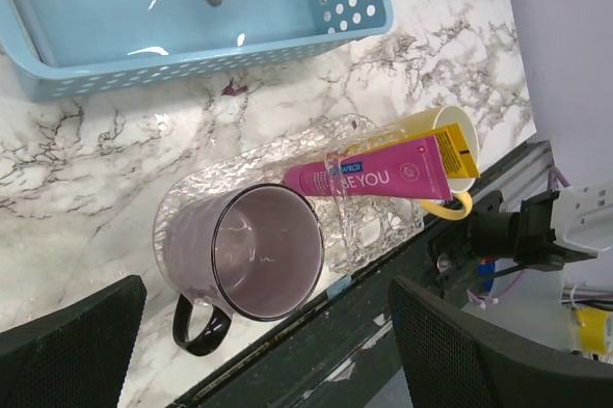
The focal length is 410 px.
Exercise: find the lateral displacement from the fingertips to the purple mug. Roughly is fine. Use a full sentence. In the left-right direction, the purple mug is displaced from the claw by 3 cm left.
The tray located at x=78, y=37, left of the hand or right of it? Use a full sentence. The lateral correction needed for the tray located at x=78, y=37 is to the left.
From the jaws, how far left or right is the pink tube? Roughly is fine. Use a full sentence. The TCP must translate sideways to align with the pink tube, by 9 cm right.
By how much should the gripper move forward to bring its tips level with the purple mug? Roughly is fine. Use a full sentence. Projected onto the approach axis, the distance from the fingertips to the purple mug comes to 13 cm.
